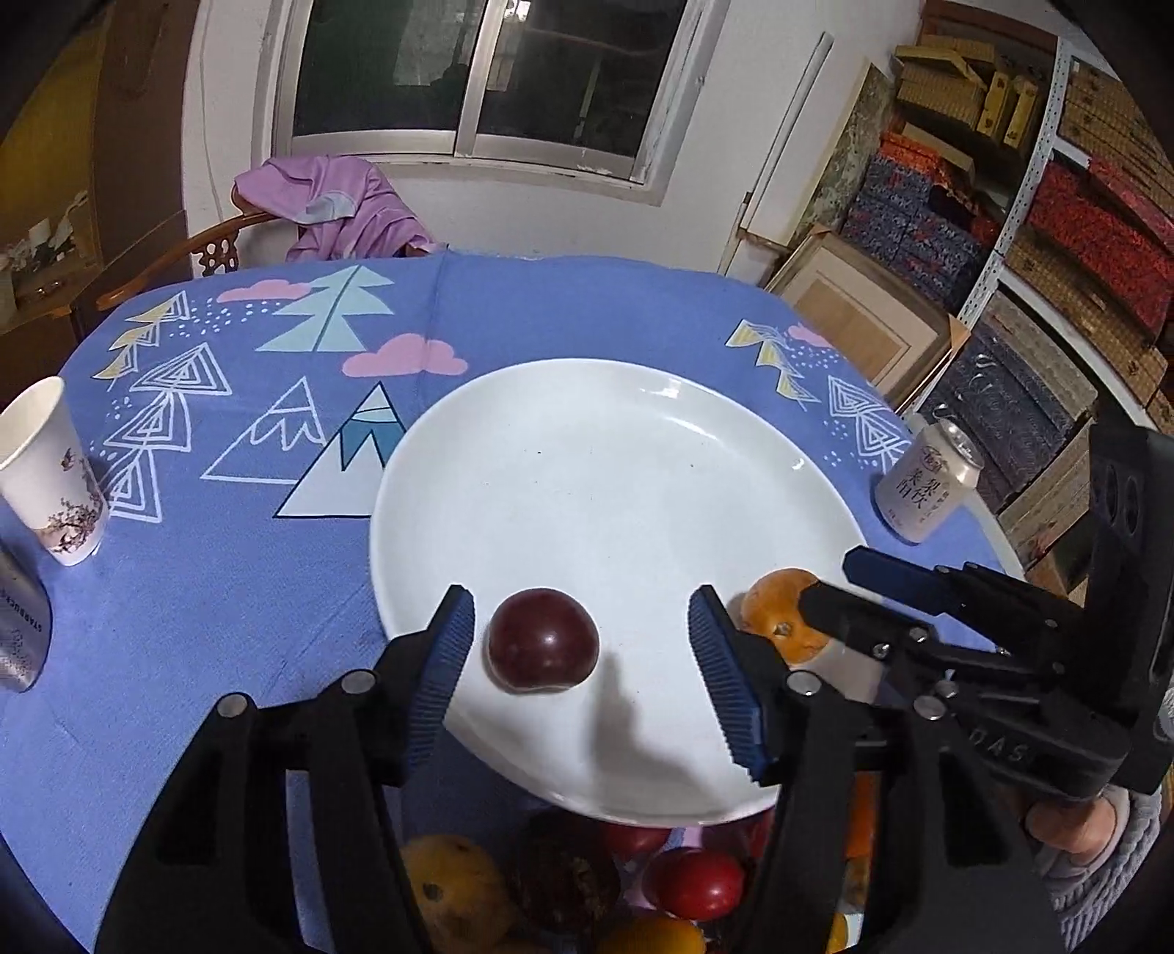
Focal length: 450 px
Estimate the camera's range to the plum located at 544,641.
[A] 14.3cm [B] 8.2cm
[A] 14.3cm
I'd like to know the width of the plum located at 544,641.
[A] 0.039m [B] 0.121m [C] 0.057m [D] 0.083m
[A] 0.039m
